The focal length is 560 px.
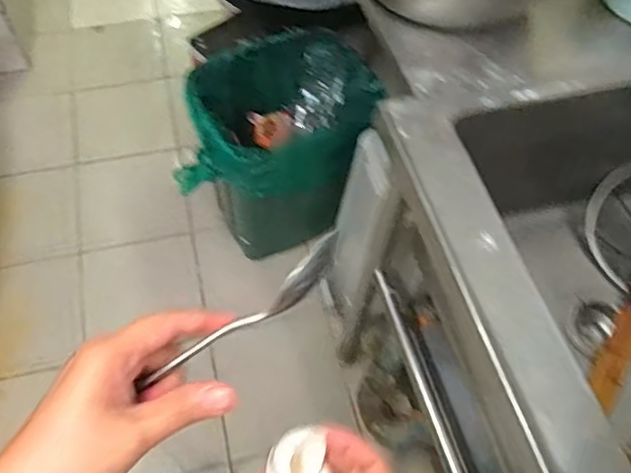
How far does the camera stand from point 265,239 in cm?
146.6

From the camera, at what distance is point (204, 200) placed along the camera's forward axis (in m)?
1.479

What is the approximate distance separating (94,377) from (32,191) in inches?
55.98

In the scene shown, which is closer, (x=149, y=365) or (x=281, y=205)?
(x=149, y=365)

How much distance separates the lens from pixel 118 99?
174.2 cm

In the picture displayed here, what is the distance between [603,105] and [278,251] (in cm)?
83.6

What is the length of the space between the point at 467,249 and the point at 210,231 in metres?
1.009

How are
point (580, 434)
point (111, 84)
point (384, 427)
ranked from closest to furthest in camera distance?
point (580, 434) → point (384, 427) → point (111, 84)

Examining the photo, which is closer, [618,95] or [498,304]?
[498,304]

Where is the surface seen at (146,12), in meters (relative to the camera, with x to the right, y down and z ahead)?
(-0.642, -0.850, 2.047)

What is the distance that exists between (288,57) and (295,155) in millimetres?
251

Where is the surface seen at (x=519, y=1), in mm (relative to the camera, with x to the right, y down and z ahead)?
(255, -297, 707)

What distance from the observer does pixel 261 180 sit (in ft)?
3.943

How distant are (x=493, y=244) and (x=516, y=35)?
0.381 metres

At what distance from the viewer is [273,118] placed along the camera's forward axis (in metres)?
1.370

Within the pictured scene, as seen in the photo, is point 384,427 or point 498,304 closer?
point 498,304

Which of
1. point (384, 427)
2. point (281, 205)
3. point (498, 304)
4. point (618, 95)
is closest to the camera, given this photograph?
point (498, 304)

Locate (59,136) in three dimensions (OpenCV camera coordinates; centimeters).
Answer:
(-79.3, -31.1, 167.7)

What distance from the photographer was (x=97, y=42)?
69.12 inches

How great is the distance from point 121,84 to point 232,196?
0.702 m

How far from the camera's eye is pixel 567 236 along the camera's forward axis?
0.936 metres

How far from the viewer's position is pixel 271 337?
161.0 cm

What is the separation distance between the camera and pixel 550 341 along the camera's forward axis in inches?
21.39
